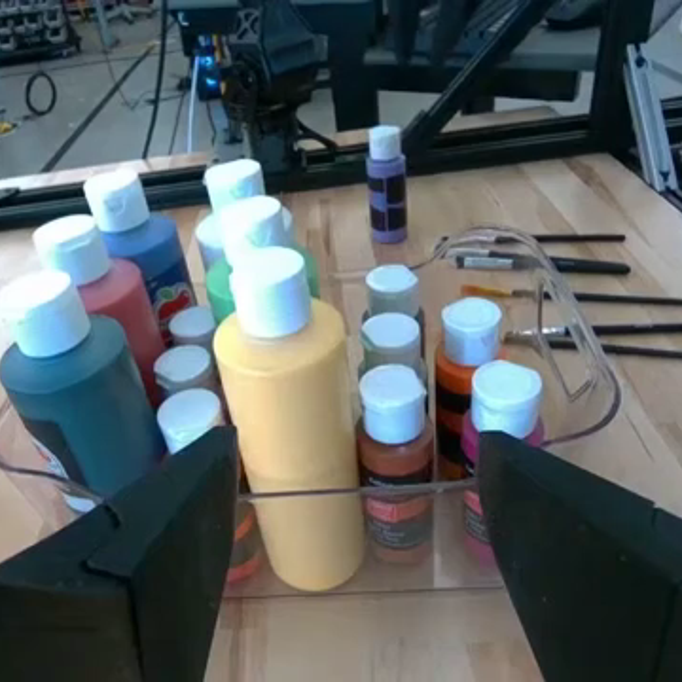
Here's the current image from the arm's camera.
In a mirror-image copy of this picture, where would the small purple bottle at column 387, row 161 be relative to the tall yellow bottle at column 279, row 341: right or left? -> left
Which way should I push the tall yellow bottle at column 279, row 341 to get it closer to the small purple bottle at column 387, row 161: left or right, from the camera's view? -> right
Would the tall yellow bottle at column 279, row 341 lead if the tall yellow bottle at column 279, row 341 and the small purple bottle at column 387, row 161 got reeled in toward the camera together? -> yes
